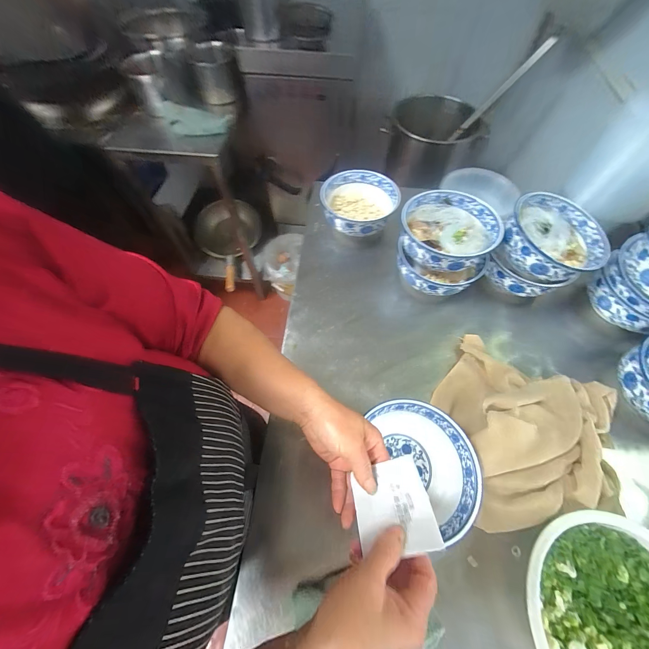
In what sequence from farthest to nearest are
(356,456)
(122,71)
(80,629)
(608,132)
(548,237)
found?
(122,71)
(608,132)
(548,237)
(356,456)
(80,629)

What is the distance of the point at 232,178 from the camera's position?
4.656ft

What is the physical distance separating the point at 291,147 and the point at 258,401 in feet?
3.696

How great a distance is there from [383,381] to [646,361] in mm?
400

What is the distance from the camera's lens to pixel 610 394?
430 millimetres

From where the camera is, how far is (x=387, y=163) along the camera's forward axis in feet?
3.470

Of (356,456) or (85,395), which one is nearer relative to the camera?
(85,395)

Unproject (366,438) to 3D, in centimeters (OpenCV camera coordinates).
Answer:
(4.4, 11.8, 28.4)

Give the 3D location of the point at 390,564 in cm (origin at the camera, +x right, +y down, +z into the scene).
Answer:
(5.3, 19.2, 21.9)

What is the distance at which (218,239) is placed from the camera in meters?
1.304

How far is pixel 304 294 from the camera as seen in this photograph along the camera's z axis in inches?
22.55

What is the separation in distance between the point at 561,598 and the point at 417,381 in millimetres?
304

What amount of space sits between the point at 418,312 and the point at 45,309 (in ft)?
1.773

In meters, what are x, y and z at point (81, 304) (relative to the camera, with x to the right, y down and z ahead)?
(-0.165, -0.014, 0.186)

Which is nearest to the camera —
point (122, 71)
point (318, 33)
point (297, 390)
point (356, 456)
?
point (356, 456)

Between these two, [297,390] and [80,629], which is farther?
[297,390]

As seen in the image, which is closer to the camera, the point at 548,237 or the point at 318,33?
the point at 548,237

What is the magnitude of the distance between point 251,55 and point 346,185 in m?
0.590

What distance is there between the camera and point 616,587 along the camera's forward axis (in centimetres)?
33.7

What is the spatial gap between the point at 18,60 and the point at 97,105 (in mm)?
374

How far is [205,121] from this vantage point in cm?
85.8

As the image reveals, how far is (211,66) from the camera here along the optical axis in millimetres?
860

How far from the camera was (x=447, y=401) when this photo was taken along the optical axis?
464 millimetres
